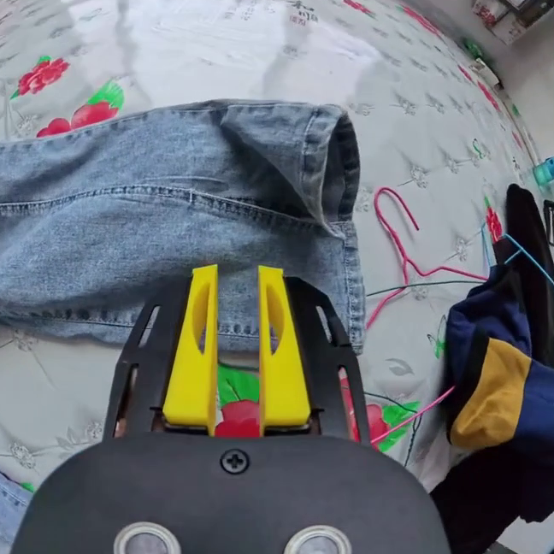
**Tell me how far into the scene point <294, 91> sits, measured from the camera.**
21.7 centimeters

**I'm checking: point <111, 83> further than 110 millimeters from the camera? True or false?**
True

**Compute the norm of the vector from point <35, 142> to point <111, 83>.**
10.1 centimeters

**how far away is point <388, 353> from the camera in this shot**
21.4 centimeters

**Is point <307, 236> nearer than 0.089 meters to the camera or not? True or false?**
False

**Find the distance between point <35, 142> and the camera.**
11.5 centimeters

